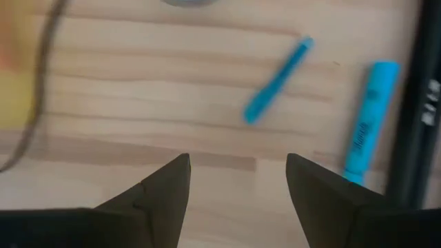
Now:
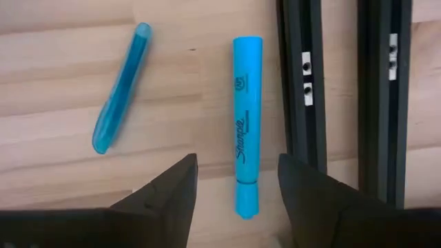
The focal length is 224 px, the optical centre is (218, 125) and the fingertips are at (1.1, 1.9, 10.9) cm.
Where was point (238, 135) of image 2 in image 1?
[360, 134]
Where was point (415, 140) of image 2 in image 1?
out of view
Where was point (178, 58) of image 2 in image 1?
[323, 67]
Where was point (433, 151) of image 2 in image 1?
out of view
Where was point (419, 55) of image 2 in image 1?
out of view
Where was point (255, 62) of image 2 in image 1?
[390, 81]
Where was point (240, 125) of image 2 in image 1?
[364, 127]
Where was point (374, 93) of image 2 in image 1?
out of view
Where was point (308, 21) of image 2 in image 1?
out of view
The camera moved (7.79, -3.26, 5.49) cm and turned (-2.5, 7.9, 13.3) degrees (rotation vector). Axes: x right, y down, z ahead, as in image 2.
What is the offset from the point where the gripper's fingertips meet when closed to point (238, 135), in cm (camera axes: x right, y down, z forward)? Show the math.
In image 1: (360, 134)
Lens distortion: small
With the camera's turn undone = (360, 134) rotated by (2.5, -7.9, -13.3) degrees = (318, 97)
Parallax in x = 318 − 238 = 80 px
Pixels from centre = 318 − 218 = 100 px
Depth = (focal length × move right − pixels from centre × move ahead) / parallax = (224 × 7.79 − 100 × 5.49) / 80 = (1744.96 − 549) / 80 = 1195.96 / 80 = 14.9 cm
Right of the camera = (x − centre x) × depth / focal length = (238 − 218) × 14.9 / 224 = 1.3 cm
Down from the camera = (y − centre y) × depth / focal length = (135 − 125) × 14.9 / 224 = 0.7 cm
Offset = (right, down, depth) − fingertips = (1.3, 0.7, 14.9) − (1.1, 1.9, 10.9) = (0.2, -1.2, 4.0) cm
Is that point where the fingertips would close? no
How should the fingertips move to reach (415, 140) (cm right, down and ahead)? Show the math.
In image 1: out of view, so can't triangulate
Depth ≈ 15.9 cm
Right of the camera ≈ 14.2 cm
Down from the camera ≈ 1.1 cm
Offset = (right, down, depth) − fingertips = (14.2, 1.1, 15.9) − (1.1, 1.9, 10.9) = (13.1, -0.8, 5.0) cm
Is that point where the fingertips would close? no
